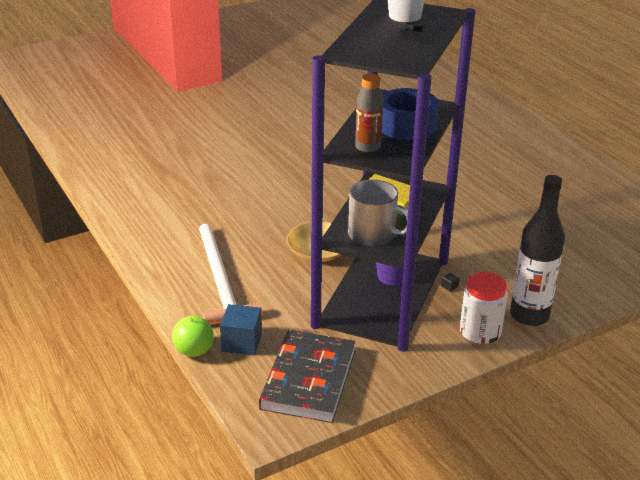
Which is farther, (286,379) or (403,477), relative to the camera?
(403,477)

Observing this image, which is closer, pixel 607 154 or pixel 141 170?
pixel 141 170

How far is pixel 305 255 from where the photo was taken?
6.481 ft

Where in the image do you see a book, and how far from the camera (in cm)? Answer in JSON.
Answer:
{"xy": [308, 376], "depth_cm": 164.8}

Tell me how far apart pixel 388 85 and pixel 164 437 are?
3.752 feet

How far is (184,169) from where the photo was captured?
226.2cm

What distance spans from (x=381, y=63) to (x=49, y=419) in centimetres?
163.2

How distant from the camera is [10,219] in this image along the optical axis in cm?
344.9

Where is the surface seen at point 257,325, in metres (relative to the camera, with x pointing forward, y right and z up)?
(1.721, -0.113, -0.154)

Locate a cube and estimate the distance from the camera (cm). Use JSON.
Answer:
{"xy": [450, 282], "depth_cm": 187.4}

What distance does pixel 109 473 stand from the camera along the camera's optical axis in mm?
2484

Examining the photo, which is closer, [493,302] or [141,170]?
[493,302]

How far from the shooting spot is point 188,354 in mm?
1696

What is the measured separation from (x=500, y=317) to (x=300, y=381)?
1.267 feet

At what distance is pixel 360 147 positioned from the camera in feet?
5.27

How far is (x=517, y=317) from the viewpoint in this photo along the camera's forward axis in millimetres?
1810

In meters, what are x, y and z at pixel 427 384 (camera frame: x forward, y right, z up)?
(1.671, 0.188, -0.253)

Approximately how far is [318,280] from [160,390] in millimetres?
1167

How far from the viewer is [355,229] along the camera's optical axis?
1686 mm
